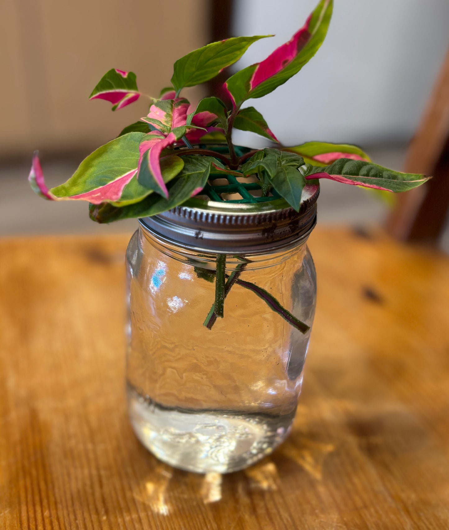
the jar lid at (236, 224) max extent (cm) ... 7
the glass mason jar at (209, 353) width estimate (cm) ... 8
estimated depth of the glass mason jar at (209, 353) (cm) ... 35
the jar lid at (236, 224) distance from lens (cm) ... 30
